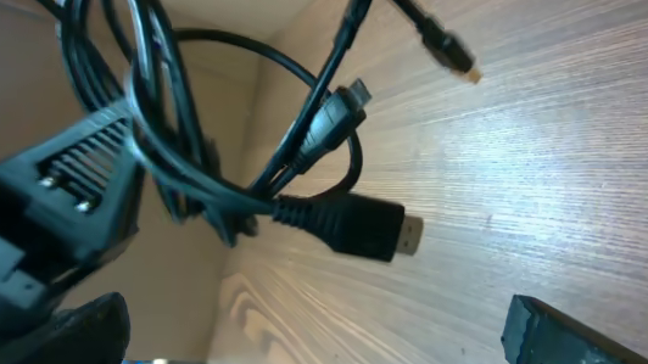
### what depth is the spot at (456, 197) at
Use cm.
approx. 37.0 cm

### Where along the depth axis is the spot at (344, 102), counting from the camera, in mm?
approx. 154 mm

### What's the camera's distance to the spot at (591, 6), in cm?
approx. 28.6 cm

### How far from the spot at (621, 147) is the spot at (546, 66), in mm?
approx. 91 mm

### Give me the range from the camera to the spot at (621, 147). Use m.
approx. 0.255 m

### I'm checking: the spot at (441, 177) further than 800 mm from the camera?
no

